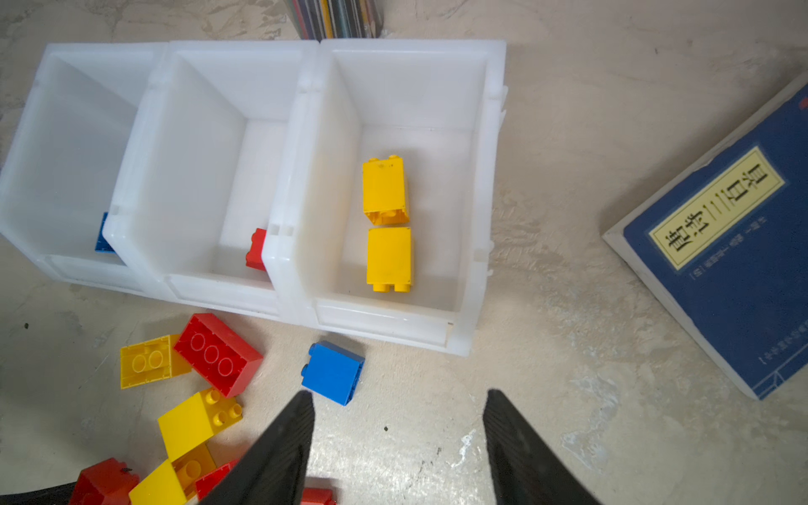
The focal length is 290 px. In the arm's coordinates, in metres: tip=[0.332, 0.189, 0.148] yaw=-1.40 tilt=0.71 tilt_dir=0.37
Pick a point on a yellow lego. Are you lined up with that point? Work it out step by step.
Yellow lego: pixel (385, 205)
Going straight down, the gripper lands at: (425, 358)
Error right in the picture ≈ -0.024 m
Error up in the picture ≈ 0.105 m
Picture right, in the arm's axes = (cos(yaw), sin(yaw)) = (cos(-1.40), sin(-1.40)) = (0.170, -0.985)
Picture up, in the arm's axes = (-sin(yaw), cos(yaw)) = (0.985, 0.170)
Move = error right * picture right + error up * picture up = -0.024 * (0.170, -0.985) + 0.105 * (0.985, 0.170) = (0.099, 0.041) m
Goal = tip + move = (0.332, 0.189) + (0.099, 0.041) = (0.431, 0.230) m
Distance to move = sqrt(0.099^2 + 0.041^2) = 0.107 m
Lined up (within 0.02 m)? 0.107 >= 0.02, so no
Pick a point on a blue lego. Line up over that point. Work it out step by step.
Blue lego: pixel (332, 370)
Going straight down, the gripper lands at: (425, 358)
Error right in the picture ≈ -0.070 m
Error up in the picture ≈ -0.007 m
Picture right, in the arm's axes = (cos(yaw), sin(yaw)) = (cos(-1.40), sin(-1.40)) = (0.170, -0.985)
Picture up, in the arm's axes = (-sin(yaw), cos(yaw)) = (0.985, 0.170)
Move = error right * picture right + error up * picture up = -0.070 * (0.170, -0.985) + (-0.007) * (0.985, 0.170) = (-0.019, 0.068) m
Goal = tip + move = (0.332, 0.189) + (-0.019, 0.068) = (0.313, 0.257) m
Distance to move = sqrt((-0.019)^2 + 0.068^2) = 0.071 m
Lined up before moving (within 0.02 m)? 0.071 >= 0.02, so no
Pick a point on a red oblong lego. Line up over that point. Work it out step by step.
Red oblong lego: pixel (225, 360)
Going straight down, the gripper lands at: (425, 358)
Error right in the picture ≈ -0.158 m
Error up in the picture ≈ -0.001 m
Picture right, in the arm's axes = (cos(yaw), sin(yaw)) = (cos(-1.40), sin(-1.40)) = (0.170, -0.985)
Picture up, in the arm's axes = (-sin(yaw), cos(yaw)) = (0.985, 0.170)
Move = error right * picture right + error up * picture up = -0.158 * (0.170, -0.985) + (-0.001) * (0.985, 0.170) = (-0.028, 0.155) m
Goal = tip + move = (0.332, 0.189) + (-0.028, 0.155) = (0.304, 0.344) m
Distance to move = sqrt((-0.028)^2 + 0.155^2) = 0.158 m
Lined up before moving (within 0.02 m)? 0.158 >= 0.02, so no
